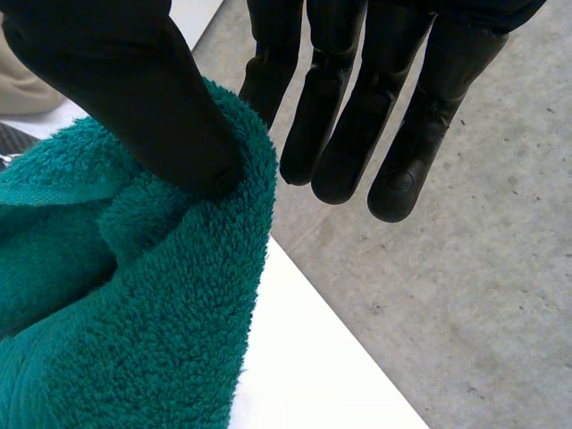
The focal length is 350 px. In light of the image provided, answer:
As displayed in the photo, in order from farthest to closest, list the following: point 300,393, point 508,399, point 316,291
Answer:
point 316,291 > point 508,399 > point 300,393

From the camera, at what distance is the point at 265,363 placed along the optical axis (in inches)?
18.51

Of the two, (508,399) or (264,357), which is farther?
(508,399)

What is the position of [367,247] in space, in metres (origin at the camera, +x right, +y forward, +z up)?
(0.167, 0.694, -0.070)

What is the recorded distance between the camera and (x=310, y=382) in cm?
50.1

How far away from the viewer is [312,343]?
0.580 m

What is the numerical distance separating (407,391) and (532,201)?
39.9 centimetres

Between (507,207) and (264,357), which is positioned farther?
(507,207)

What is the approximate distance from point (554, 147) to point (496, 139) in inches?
3.19

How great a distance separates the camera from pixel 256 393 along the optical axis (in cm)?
42.2

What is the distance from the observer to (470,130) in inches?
23.98

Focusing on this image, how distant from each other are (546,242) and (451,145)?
8.52 inches

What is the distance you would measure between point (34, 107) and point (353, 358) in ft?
2.167

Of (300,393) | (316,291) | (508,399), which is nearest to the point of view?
(300,393)

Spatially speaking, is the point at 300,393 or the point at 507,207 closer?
the point at 300,393

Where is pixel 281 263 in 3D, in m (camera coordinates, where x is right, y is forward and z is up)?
(-0.002, 0.732, -0.107)

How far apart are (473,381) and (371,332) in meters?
0.185

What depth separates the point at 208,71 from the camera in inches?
36.01

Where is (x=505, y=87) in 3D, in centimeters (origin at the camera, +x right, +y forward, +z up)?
(37.3, 58.5, 20.9)

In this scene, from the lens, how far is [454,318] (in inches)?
24.17

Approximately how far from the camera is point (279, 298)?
62.0 cm

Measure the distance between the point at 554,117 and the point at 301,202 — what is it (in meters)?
0.464

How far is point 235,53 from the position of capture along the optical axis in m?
0.872
